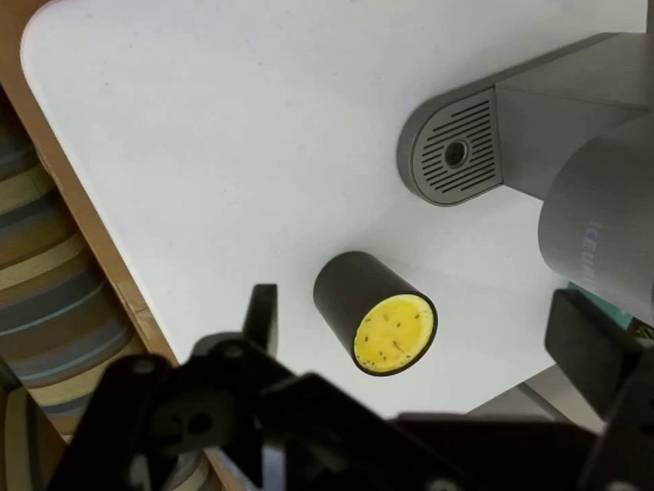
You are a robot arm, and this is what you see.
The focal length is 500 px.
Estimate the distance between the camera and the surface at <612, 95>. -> 37.4 cm
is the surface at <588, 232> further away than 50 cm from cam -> no
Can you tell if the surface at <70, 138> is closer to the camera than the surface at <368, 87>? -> yes
